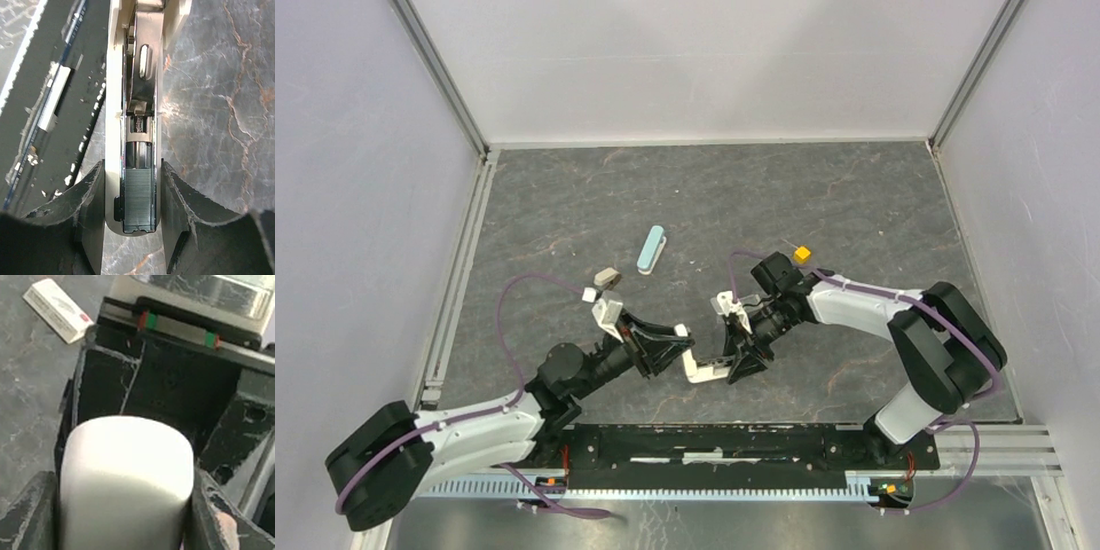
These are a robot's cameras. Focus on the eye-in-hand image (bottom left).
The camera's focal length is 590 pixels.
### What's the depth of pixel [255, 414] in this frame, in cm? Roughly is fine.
about 22 cm

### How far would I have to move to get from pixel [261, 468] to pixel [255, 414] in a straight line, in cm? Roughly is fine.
about 37 cm

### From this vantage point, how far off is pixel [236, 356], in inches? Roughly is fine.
about 8 in

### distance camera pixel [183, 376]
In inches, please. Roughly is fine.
about 9 in

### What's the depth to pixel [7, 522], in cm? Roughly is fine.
about 11 cm

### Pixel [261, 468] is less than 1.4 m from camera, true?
yes

